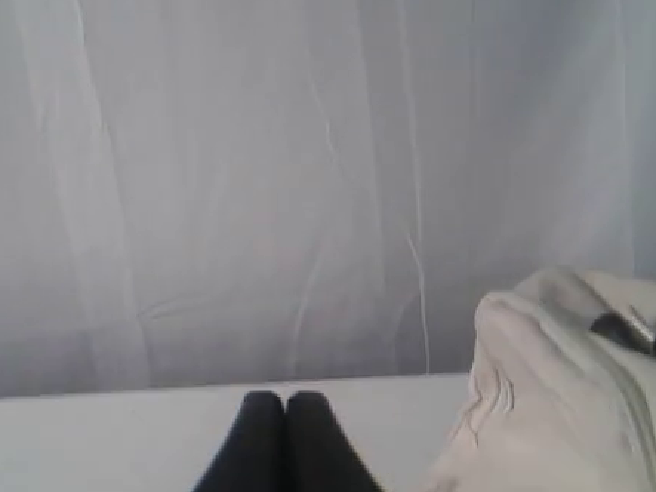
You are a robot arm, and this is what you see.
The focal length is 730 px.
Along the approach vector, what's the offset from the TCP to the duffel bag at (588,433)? roughly 14.9 centimetres
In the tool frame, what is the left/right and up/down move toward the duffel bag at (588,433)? 12.4 centimetres right, 10.0 centimetres down
